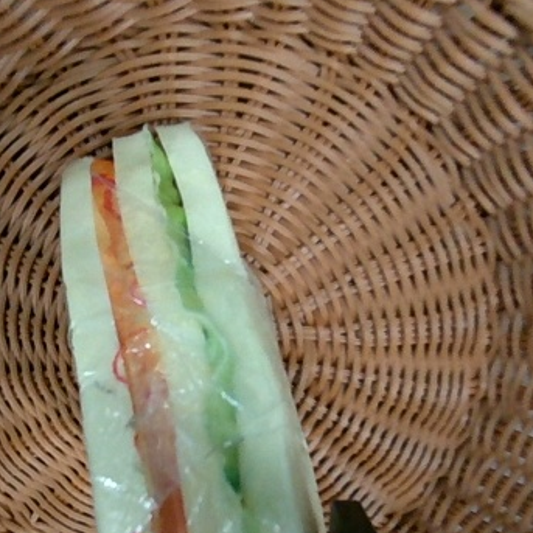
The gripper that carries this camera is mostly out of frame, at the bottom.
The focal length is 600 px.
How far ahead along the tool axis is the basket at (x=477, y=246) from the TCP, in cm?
6.0 cm
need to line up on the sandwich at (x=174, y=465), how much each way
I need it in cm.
Right: 0.6 cm; up: 2.2 cm
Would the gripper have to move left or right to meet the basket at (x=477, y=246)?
Right
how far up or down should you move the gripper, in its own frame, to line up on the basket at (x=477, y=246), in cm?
Up: 6.8 cm
